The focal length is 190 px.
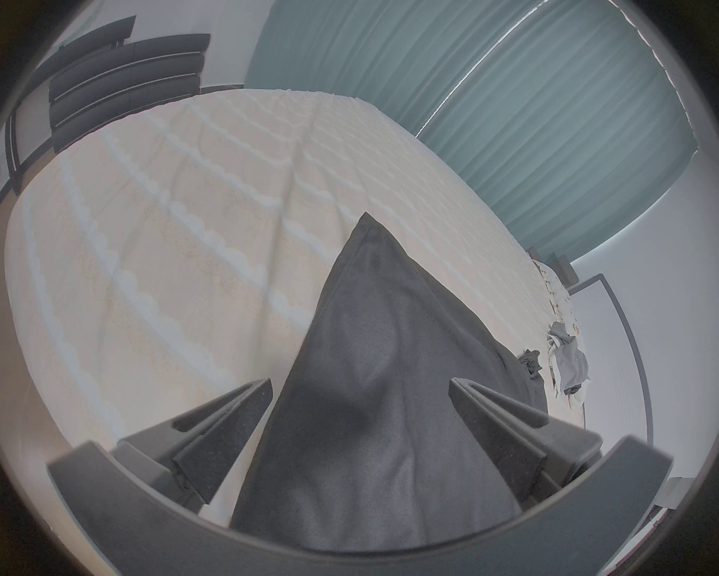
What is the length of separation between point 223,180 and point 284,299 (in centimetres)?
15.4

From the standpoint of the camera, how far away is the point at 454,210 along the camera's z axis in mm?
513

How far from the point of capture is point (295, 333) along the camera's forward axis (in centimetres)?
14.6

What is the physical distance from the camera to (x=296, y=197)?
0.690ft

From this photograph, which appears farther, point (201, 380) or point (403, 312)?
point (403, 312)

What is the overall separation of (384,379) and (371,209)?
230mm

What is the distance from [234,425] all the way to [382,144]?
654 mm

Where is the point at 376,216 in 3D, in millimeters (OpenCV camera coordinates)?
(26, -105, 276)

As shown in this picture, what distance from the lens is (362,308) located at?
0.182 metres

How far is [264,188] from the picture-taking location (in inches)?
7.53

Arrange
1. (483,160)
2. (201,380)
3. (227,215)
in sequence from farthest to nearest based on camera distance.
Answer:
1. (483,160)
2. (227,215)
3. (201,380)

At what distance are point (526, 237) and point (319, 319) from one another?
188.9 cm

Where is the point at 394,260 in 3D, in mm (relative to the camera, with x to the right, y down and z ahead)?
(43, -33, 230)

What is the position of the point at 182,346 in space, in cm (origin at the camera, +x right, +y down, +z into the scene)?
(-11.9, 4.0, 10.0)

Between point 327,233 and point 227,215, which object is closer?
point 227,215

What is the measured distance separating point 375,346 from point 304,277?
8.9 centimetres

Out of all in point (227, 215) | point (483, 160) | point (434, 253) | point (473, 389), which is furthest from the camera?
point (483, 160)

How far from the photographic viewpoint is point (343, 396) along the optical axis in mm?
134

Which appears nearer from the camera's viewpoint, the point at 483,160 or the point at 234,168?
the point at 234,168

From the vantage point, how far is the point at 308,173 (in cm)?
24.5

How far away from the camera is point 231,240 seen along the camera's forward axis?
15.0 centimetres

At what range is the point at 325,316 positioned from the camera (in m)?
0.159

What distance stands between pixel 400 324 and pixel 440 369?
0.239 feet
